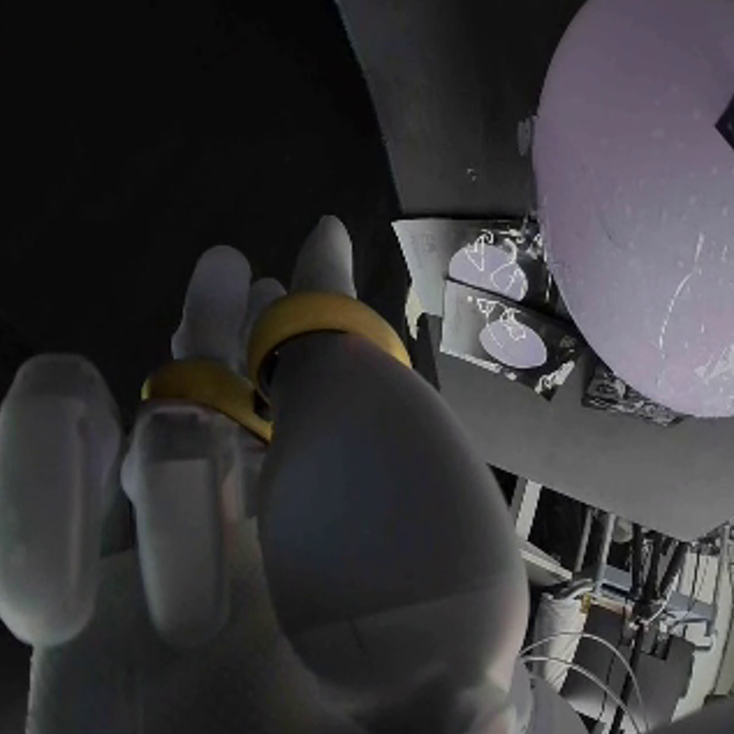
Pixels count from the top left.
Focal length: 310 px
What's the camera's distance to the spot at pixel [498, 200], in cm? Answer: around 26.2 cm
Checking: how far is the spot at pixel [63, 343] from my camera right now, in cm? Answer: around 26.5 cm
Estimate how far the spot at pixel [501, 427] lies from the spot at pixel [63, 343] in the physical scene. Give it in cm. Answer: around 69.1 cm
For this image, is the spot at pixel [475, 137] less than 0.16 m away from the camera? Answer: no
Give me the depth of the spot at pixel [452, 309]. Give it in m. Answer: around 0.391 m
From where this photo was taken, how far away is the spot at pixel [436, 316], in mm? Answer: around 426 mm
